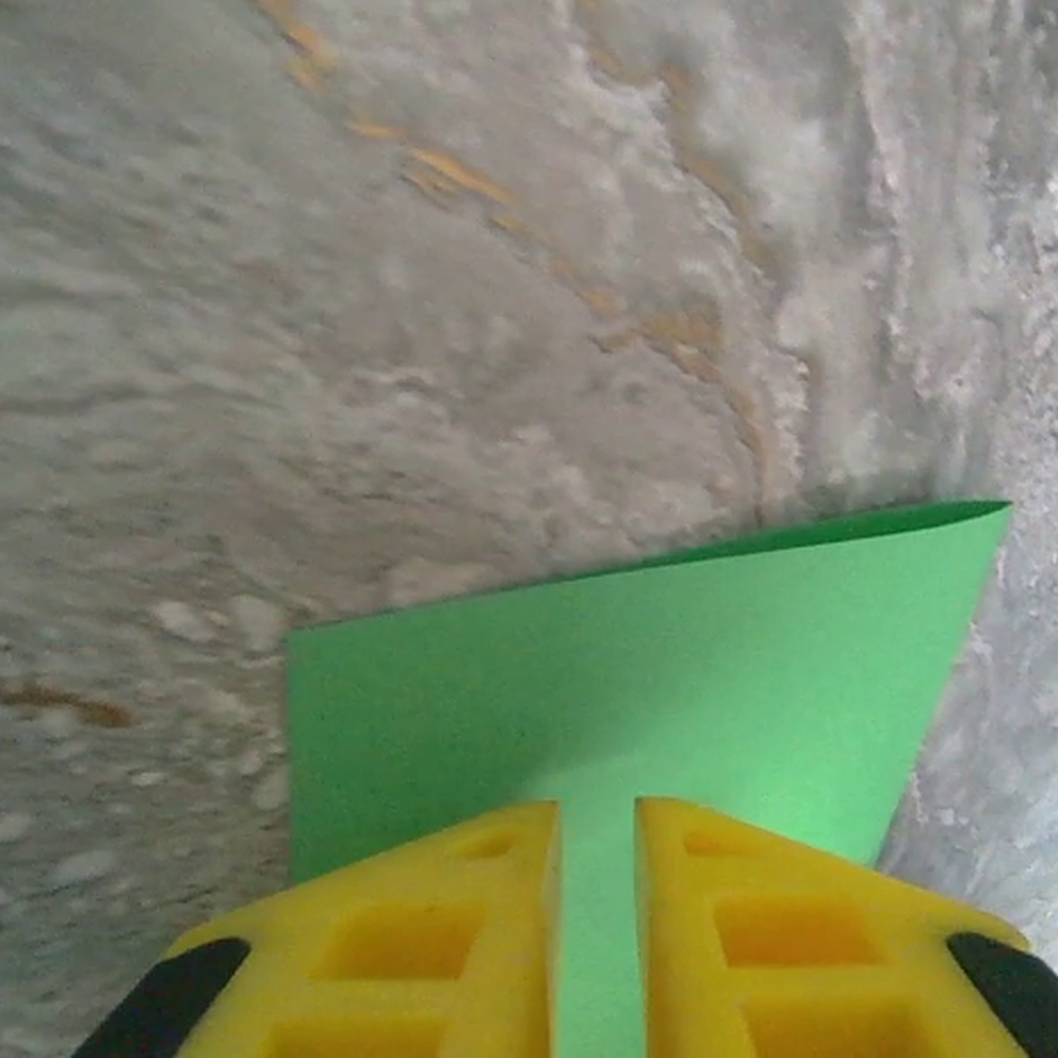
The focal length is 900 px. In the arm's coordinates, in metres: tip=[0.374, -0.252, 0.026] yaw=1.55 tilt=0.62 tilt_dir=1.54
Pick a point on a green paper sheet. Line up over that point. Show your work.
Green paper sheet: pixel (760, 676)
Where the gripper would land: (561, 814)
Error right in the picture ≈ 0.027 m
Error up in the picture ≈ 0.008 m
Picture right, in the arm's axes = (cos(yaw), sin(yaw)) = (cos(1.55), sin(1.55)) = (0.021, 1.000)
Picture up, in the arm's axes = (-sin(yaw), cos(yaw)) = (-1.000, 0.021)
Move = error right × picture right + error up × picture up = 0.027 × (0.021, 1.000) + 0.008 × (-1.000, 0.021) = (-0.007, 0.027) m
Target = tip + move = (0.374, -0.252) + (-0.007, 0.027) = (0.367, -0.225) m
Length of the move = √((-0.007)² + 0.027²) = 0.028 m
Lined up already (within 0.02 m)? 0.028 ≥ 0.02, so no
